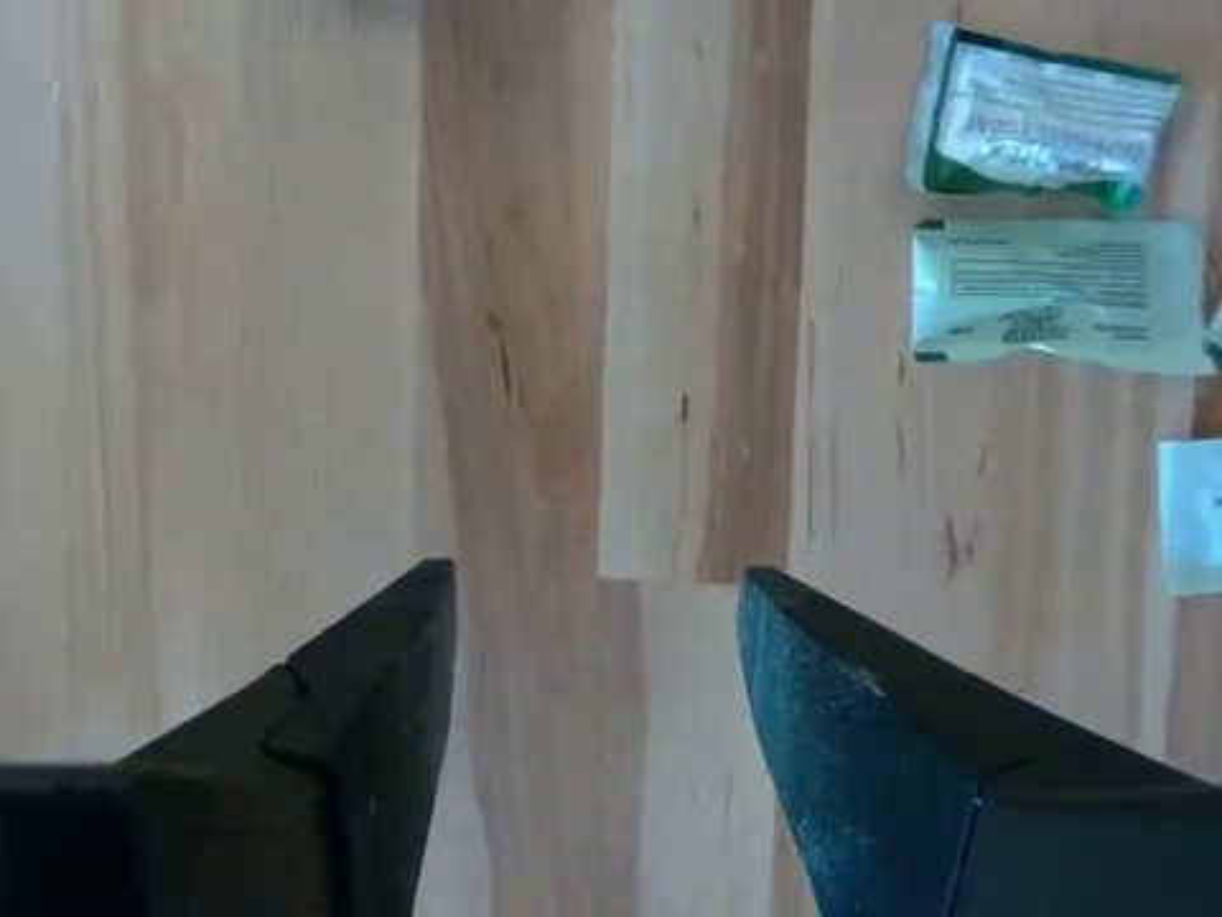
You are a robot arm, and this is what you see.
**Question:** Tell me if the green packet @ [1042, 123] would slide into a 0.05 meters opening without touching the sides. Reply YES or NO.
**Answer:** YES

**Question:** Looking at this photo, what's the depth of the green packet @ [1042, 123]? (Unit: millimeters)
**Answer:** Roughly 180 millimeters.

